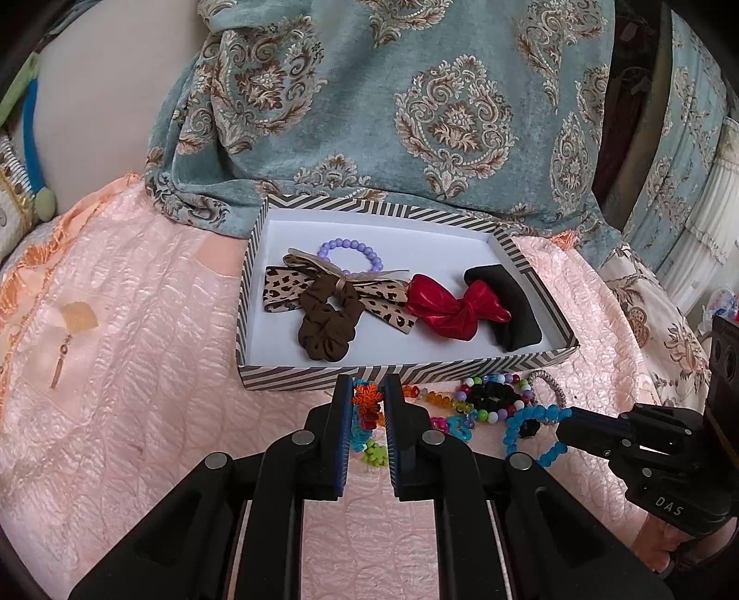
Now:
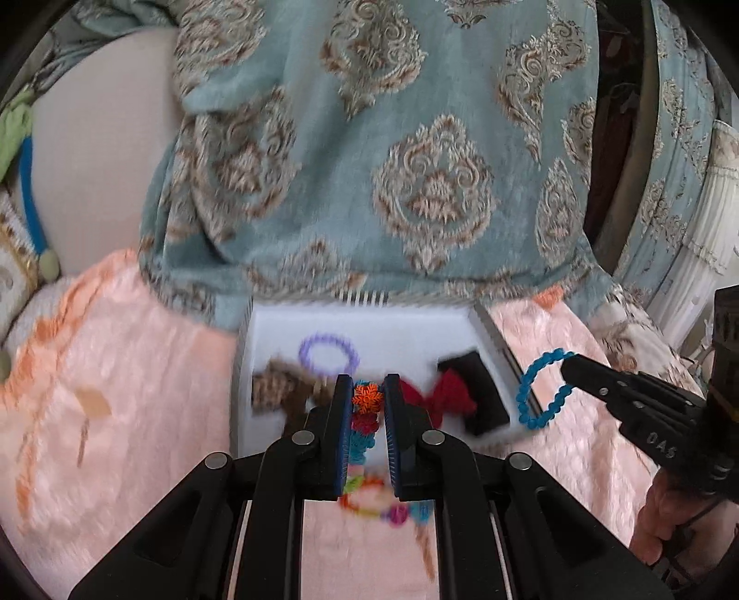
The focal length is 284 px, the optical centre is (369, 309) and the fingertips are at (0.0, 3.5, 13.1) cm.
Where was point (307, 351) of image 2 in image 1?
[327, 253]
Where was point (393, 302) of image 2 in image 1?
[414, 215]
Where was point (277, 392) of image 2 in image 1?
[294, 288]
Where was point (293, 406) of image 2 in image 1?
[313, 302]
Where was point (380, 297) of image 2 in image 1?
[402, 209]
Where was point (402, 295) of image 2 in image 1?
[423, 211]
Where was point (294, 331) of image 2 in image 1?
[311, 235]
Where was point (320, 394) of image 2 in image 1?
[344, 291]
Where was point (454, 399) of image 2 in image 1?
[488, 307]
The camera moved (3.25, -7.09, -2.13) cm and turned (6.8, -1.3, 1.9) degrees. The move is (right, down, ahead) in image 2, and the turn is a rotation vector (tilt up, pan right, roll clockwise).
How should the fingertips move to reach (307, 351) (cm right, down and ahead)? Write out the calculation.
Same point in image 1: (327, 253)
Lens distortion: small
With the camera's turn undone = (327, 253) rotated by (-6.8, 1.3, -1.9) degrees = (333, 289)
Shift in y = 289 - 351 = -62 px
Pixels from centre = 289 - 309 = -20 px
Depth = (focal length * move down - pixels from centre * move ahead) / shift = (284 * (-7.09) - (-20) * (-2.13)) / (-62) = (-2013.56 - 42.6) / (-62) = -2056.16 / (-62) = 33.2 cm
Right of the camera: about -7.4 cm
Down from the camera: about 5.0 cm
From the fingertips = (right, down, depth) - fingertips = (-7.4, 5.0, 33.2) - (0.0, 3.5, 13.1) = (-7.4, 1.5, 20.1) cm
Between the fingers? no
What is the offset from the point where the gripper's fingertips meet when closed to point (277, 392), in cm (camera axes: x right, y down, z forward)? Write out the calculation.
Same point in image 1: (294, 288)
Lens distortion: too large to triangulate
Depth: about 26.5 cm
Right of the camera: about -9.2 cm
Down from the camera: about 8.2 cm
From the fingertips = (right, down, depth) - fingertips = (-9.2, 8.2, 26.5) - (0.0, 3.5, 13.1) = (-9.2, 4.7, 13.4) cm
Between the fingers? no
